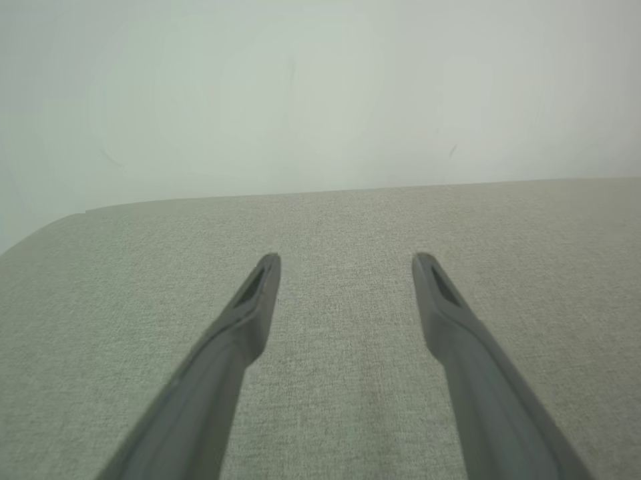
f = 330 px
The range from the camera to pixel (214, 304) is 249 mm.
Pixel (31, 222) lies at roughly 636 mm from the camera.
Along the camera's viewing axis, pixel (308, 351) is 208 mm out.
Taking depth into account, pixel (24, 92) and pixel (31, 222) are 240 mm apart.
